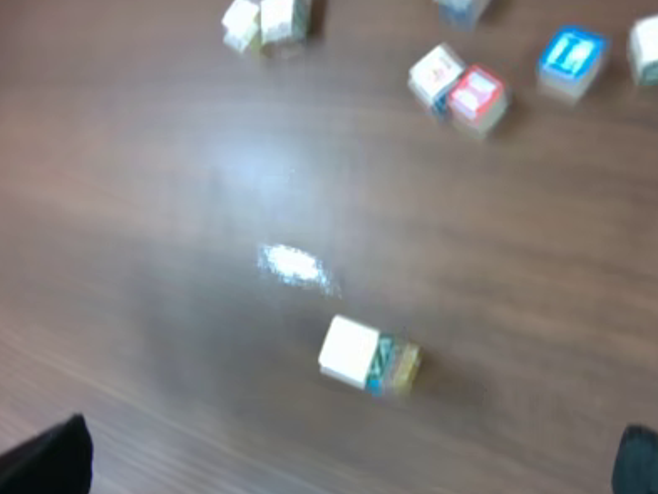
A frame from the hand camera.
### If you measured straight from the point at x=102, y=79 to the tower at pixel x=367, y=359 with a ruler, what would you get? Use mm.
456mm.

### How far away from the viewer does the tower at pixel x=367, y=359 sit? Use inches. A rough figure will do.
12in.

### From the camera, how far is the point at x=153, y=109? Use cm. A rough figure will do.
55cm.

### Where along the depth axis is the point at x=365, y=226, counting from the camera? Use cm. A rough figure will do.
42cm.

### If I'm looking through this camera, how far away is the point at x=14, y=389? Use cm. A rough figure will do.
54cm.

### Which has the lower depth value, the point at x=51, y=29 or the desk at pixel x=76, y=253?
The desk at pixel x=76, y=253.

